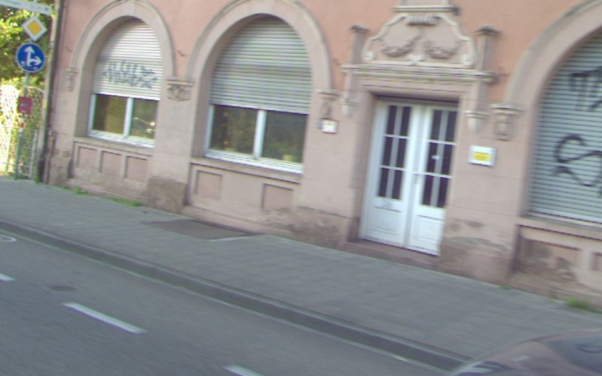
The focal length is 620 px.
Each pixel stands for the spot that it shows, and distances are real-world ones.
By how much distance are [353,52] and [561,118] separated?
10.6ft

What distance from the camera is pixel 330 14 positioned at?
9.59 m

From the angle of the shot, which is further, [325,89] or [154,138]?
[154,138]

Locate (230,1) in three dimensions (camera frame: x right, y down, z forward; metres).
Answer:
(-1.18, -3.10, 10.96)

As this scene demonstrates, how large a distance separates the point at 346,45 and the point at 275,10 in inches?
64.3

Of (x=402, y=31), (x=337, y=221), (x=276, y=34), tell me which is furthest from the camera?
(x=276, y=34)

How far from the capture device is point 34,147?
15.0 meters

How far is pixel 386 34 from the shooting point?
890cm

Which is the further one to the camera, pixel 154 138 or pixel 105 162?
pixel 105 162

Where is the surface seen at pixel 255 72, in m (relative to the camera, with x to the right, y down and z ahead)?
(-0.75, -1.91, 10.91)

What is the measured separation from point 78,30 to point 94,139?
2233mm

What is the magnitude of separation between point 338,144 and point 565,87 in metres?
3.44

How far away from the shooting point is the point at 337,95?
372 inches

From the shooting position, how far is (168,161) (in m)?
12.0

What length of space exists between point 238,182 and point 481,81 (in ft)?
15.4

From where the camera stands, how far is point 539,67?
7419mm

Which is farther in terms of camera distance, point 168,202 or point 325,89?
point 168,202

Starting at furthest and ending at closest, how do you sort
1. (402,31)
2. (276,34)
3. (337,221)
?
(276,34), (337,221), (402,31)

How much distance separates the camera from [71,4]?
46.3ft

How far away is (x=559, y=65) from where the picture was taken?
7.45m

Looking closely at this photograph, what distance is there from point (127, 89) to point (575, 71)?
904 centimetres

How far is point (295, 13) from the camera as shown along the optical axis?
33.0ft

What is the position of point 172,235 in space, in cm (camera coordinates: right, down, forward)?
(-184, 67, 955)
